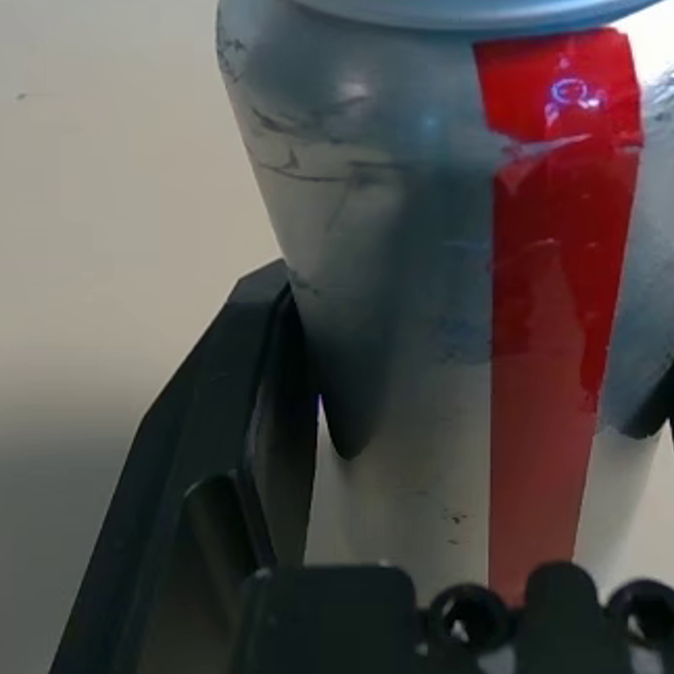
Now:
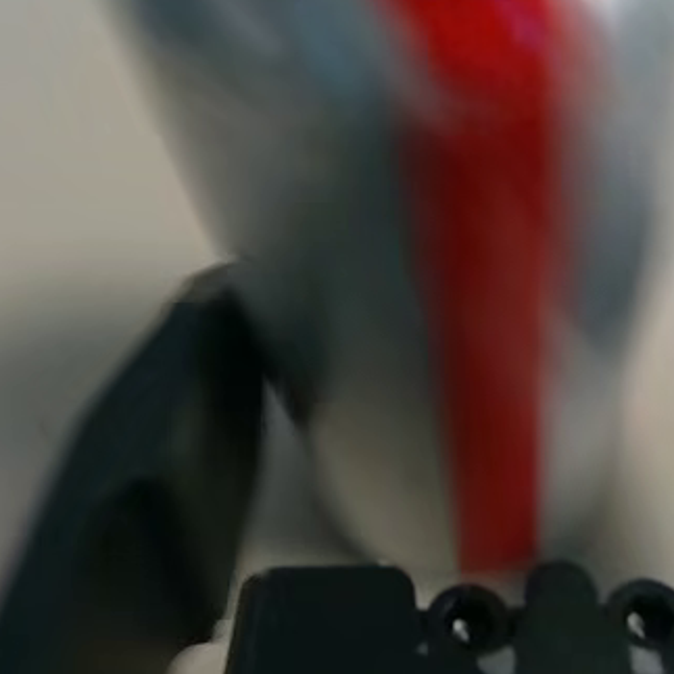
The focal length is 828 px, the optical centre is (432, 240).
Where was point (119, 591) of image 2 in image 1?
on the gripper
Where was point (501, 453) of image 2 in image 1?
on the gripper
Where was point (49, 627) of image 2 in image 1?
on the gripper
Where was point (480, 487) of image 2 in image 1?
on the gripper
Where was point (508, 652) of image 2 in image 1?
on the gripper
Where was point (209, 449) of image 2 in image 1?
on the gripper
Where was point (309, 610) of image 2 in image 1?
on the gripper
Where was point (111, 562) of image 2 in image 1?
on the gripper
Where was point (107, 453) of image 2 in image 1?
on the gripper
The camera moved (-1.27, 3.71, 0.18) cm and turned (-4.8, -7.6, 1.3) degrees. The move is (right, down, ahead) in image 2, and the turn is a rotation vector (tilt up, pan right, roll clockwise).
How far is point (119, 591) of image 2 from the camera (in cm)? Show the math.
In image 1: it moves with the camera, so can't triangulate
Depth ≈ 7.0 cm
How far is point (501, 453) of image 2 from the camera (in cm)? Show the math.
In image 1: it moves with the camera, so can't triangulate
Depth ≈ 9.4 cm
